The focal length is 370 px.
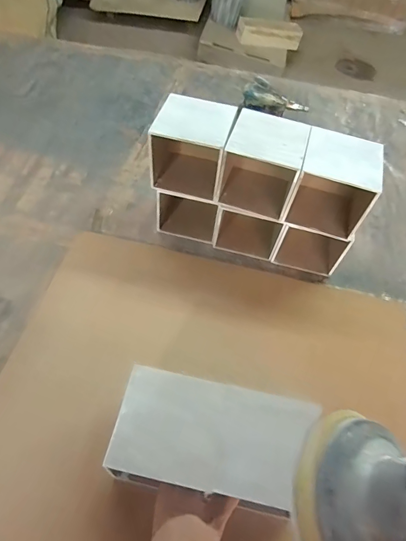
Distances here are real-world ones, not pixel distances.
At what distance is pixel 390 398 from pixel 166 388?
35.1 centimetres

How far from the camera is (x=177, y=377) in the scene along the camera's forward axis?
1.381 feet

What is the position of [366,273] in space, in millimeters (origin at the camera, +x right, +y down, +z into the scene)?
(308, 6, 697)

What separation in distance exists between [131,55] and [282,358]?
3.275ft

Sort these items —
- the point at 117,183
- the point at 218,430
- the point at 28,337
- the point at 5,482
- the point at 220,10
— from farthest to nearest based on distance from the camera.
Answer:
the point at 220,10 → the point at 117,183 → the point at 28,337 → the point at 5,482 → the point at 218,430

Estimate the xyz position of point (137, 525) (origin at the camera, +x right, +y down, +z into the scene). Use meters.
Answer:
(-0.074, 0.291, 0.426)

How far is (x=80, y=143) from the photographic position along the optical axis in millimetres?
843

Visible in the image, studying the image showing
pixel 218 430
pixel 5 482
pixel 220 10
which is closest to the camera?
pixel 218 430

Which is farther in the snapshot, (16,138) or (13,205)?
(16,138)

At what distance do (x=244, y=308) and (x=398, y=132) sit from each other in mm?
699

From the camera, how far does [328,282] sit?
26.64 inches

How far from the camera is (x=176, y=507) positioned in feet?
1.324

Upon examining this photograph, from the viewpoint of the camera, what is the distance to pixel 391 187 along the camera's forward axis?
2.666ft

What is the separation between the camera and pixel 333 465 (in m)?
0.257

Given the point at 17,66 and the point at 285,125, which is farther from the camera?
the point at 17,66

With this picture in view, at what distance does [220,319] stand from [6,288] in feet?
1.201

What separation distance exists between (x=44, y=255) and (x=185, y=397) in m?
0.409

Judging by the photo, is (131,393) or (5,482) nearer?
(131,393)

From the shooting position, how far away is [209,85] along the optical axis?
1030mm

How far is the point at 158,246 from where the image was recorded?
0.671m

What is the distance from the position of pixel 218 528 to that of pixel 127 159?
70.2 cm

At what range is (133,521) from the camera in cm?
42.9

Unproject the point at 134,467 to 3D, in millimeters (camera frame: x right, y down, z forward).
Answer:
(-71, 201, 381)
